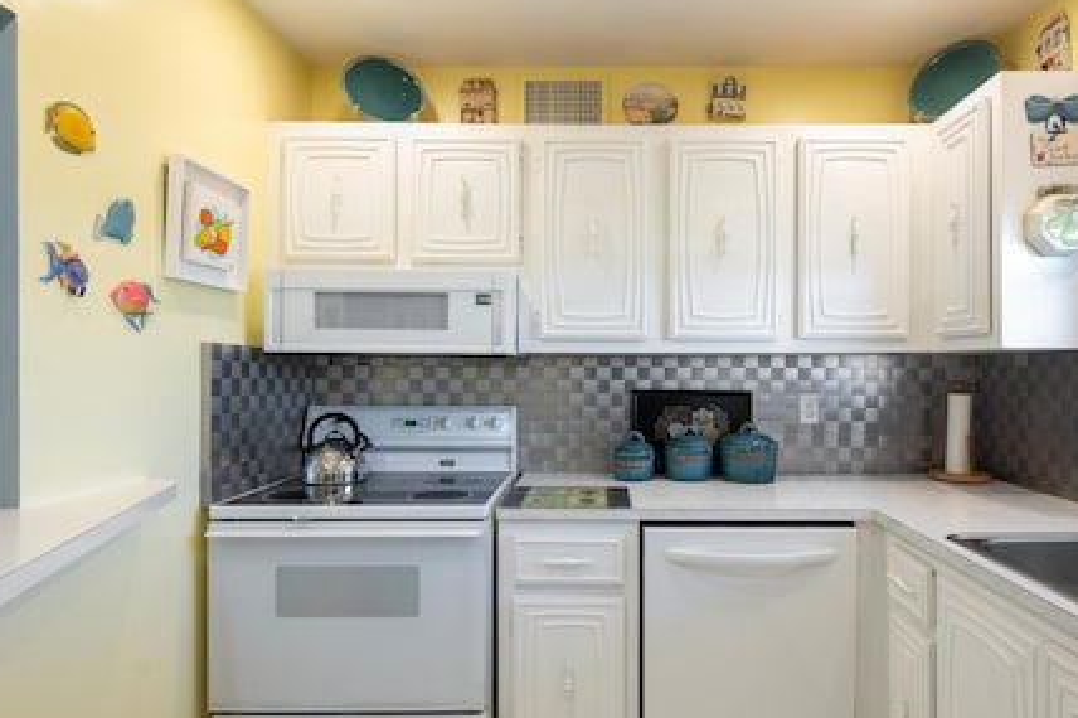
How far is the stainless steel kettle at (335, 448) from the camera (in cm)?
228.1
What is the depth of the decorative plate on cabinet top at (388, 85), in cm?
251.2
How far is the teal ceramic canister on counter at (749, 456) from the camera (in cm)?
240.2
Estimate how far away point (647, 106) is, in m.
2.502
